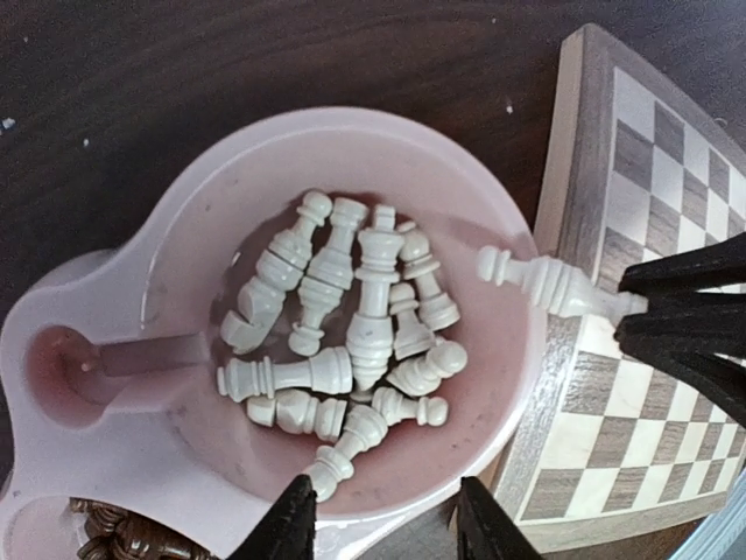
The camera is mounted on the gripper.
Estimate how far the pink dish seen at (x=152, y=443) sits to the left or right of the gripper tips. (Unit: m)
left by 0.072 m
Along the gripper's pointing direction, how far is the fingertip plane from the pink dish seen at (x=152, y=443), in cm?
0.8 cm
